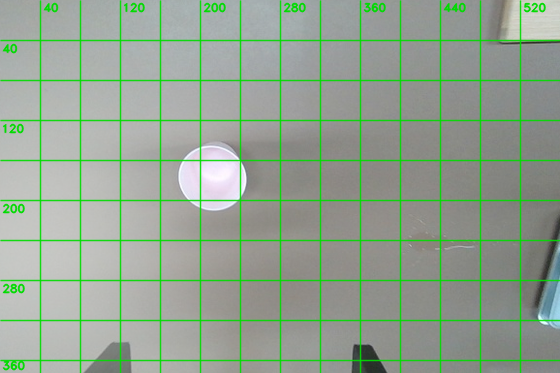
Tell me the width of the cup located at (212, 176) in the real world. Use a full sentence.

The cup located at (212, 176) is roughly 8.3 cm across.

